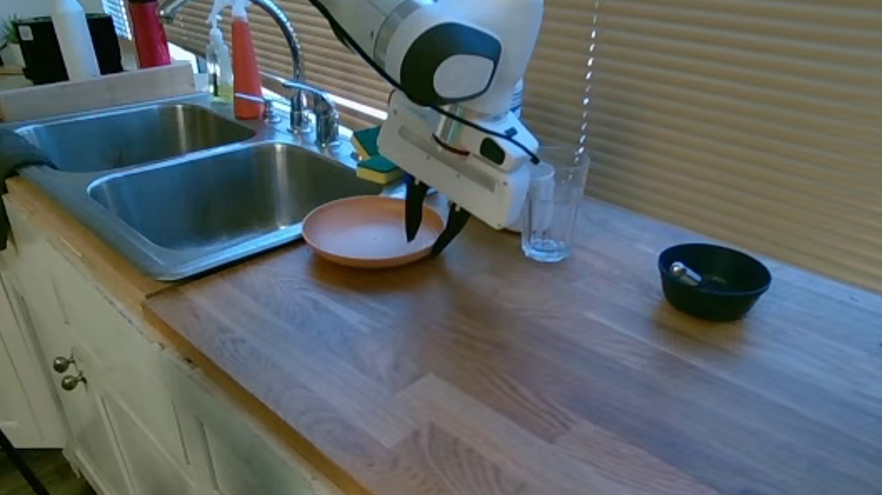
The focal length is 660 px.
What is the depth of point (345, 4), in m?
0.64
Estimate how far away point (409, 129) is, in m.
0.78
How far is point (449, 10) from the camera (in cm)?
59.4
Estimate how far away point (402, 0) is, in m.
0.60
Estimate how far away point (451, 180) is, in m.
0.77
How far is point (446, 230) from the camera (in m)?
0.81
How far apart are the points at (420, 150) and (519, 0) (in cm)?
21.2
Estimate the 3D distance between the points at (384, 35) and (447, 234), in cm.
27.1
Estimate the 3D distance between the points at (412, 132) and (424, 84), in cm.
17.3
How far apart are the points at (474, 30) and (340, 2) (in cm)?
13.8
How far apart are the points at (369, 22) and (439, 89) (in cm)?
9.4
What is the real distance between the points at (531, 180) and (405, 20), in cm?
23.4
